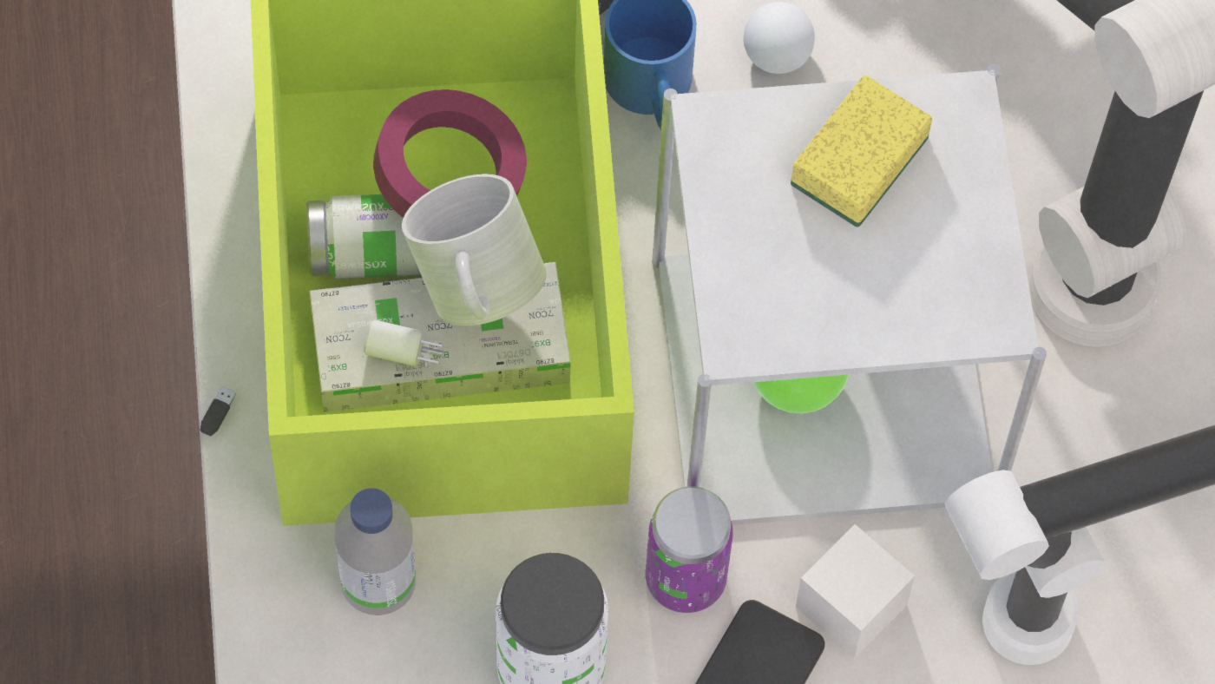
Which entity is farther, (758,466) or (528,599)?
(758,466)

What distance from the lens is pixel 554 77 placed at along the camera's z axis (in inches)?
116.28

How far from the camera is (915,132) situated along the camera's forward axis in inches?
102.51

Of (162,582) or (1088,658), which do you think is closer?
(1088,658)

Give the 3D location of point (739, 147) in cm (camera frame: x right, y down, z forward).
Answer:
(9.4, -13.8, 263.1)

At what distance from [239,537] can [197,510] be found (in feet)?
2.332

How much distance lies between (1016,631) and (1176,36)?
0.488 meters

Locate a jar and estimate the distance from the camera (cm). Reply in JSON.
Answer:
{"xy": [551, 623], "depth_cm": 261.4}

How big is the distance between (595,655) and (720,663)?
130mm

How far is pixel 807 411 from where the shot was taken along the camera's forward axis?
2798mm

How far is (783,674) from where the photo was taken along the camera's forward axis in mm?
2742

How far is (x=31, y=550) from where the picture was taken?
3.469 m

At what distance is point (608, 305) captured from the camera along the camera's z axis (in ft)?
8.816

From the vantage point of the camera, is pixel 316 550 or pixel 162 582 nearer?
pixel 316 550

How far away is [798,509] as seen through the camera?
2796 millimetres

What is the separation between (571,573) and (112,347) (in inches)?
41.07

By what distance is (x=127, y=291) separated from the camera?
11.761ft

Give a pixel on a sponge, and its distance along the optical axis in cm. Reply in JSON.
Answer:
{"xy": [861, 151], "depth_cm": 259.6}

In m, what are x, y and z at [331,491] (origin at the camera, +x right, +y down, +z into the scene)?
(-0.203, 0.110, 2.740)
